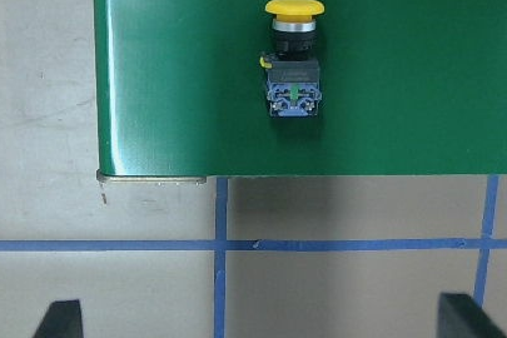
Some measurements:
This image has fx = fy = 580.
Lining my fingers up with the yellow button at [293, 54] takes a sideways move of 0.043 m to the right.
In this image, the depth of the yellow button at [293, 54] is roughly 0.397 m.
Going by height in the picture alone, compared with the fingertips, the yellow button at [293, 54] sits higher.
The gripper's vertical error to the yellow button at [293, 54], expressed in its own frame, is 0.062 m up.
